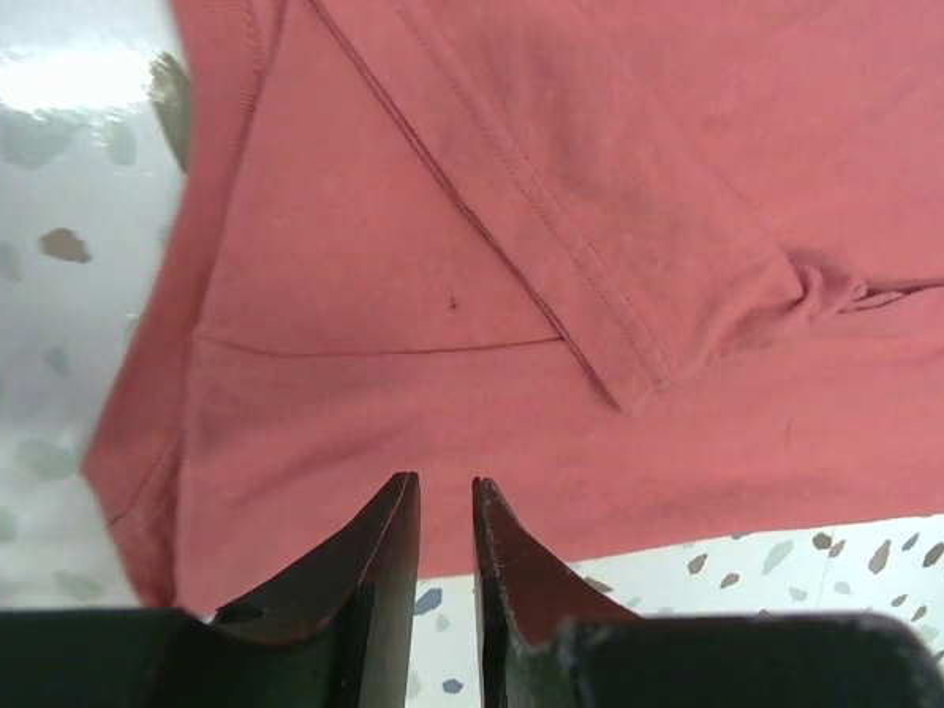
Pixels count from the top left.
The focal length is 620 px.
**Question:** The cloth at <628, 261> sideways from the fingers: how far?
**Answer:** Maybe 5.9 centimeters to the right.

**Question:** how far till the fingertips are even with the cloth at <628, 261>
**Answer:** 8.5 centimeters from the fingertips.

